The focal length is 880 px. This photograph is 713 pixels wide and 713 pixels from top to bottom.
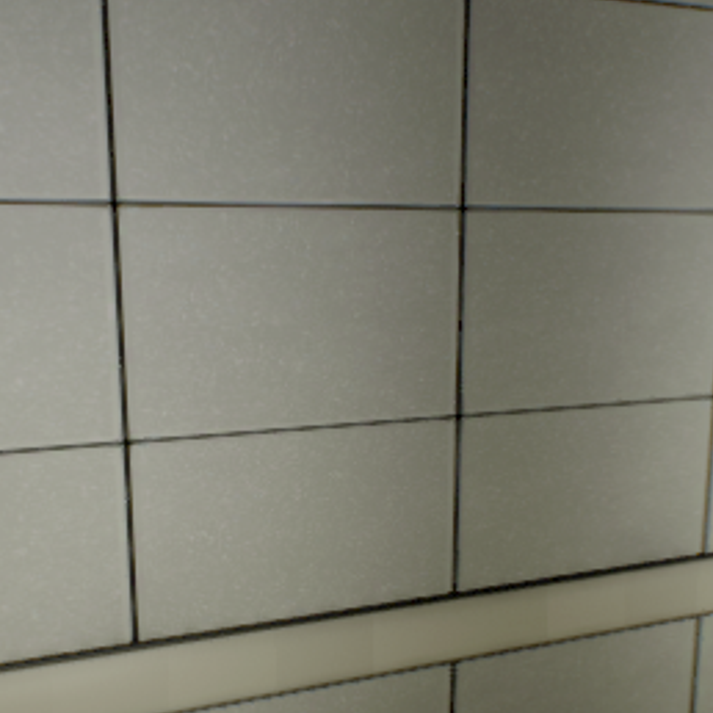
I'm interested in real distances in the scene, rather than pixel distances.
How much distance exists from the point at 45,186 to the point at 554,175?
120 centimetres

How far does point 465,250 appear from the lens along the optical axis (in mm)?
2161

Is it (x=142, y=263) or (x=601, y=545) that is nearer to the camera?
(x=142, y=263)

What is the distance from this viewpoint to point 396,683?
7.07 ft

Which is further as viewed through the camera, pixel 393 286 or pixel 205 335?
pixel 393 286

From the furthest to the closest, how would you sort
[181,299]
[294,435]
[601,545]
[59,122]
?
[601,545]
[294,435]
[181,299]
[59,122]

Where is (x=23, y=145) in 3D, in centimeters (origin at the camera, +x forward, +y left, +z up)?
(170, 65, 40)

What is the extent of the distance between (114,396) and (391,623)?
33.5 inches

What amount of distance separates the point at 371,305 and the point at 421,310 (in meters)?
0.13

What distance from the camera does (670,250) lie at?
244 centimetres

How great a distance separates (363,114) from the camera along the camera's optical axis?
2.02m

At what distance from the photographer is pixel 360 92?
202 cm

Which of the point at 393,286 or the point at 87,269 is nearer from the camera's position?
the point at 87,269

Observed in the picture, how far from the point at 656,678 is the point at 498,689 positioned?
1.76ft

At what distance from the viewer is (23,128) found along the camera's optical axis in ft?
5.59

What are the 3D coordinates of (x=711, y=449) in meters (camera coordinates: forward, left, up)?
(2.56, -0.97, -0.27)

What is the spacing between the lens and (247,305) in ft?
6.32

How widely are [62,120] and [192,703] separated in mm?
1249

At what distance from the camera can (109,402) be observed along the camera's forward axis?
1.80m

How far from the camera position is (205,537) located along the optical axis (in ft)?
6.26

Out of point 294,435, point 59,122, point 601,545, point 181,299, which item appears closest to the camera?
point 59,122

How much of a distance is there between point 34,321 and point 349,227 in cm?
72

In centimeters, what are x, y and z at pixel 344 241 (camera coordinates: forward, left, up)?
(202, 4, 24)
